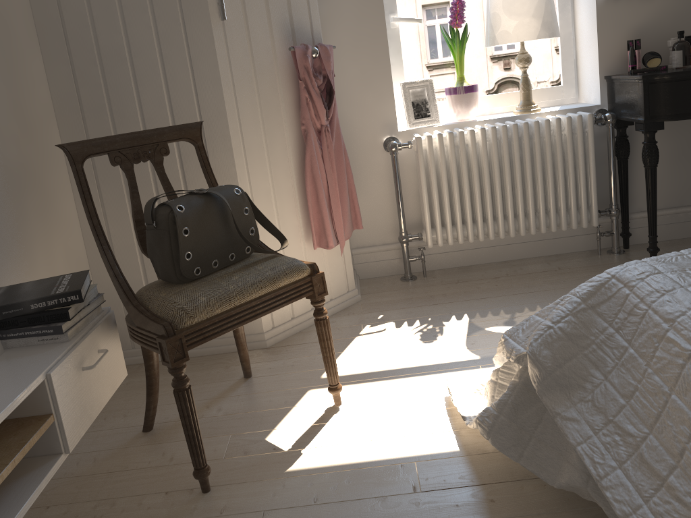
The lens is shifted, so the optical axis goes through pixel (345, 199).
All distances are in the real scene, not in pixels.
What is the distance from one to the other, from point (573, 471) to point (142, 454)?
1.17 m

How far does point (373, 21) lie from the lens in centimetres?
269

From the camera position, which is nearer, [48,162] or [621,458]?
[621,458]

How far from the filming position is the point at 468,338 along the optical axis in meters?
2.14

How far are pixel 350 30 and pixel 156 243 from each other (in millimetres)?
1525

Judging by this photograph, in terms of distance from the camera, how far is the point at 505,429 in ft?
4.29

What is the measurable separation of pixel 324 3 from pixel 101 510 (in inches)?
83.0

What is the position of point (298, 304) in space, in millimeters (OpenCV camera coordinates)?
(-190, 427, 2412)

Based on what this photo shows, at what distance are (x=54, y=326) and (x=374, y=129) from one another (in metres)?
1.73

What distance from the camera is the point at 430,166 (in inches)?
105

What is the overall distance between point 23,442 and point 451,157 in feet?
6.44

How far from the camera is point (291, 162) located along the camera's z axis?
2355 millimetres

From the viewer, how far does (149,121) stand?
2134mm

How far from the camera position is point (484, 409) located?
137 cm

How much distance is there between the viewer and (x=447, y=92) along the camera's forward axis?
2840 mm

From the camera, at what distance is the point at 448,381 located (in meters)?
1.77

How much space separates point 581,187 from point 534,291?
55 cm

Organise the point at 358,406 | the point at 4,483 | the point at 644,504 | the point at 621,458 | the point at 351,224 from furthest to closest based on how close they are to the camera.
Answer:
1. the point at 351,224
2. the point at 358,406
3. the point at 4,483
4. the point at 621,458
5. the point at 644,504

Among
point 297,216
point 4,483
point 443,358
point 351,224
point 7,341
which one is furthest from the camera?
point 351,224

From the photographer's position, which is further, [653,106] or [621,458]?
[653,106]

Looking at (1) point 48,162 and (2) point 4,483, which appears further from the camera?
(1) point 48,162

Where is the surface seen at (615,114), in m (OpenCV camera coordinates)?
(1.21, -0.38, 2.67)

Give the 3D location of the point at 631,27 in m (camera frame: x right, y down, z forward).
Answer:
(1.30, -0.78, 2.71)
